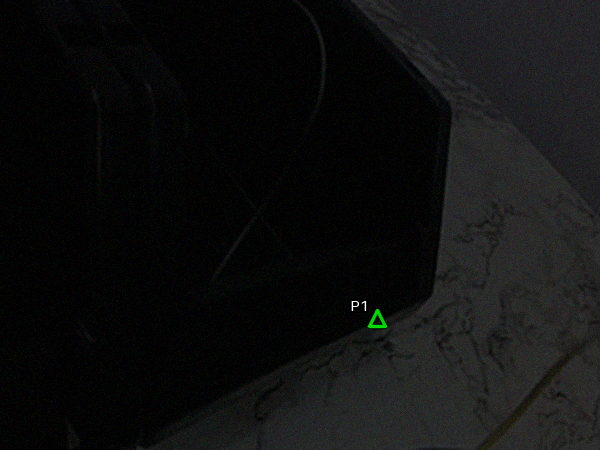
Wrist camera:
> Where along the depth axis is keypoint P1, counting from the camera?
Approximately 18.7 cm.
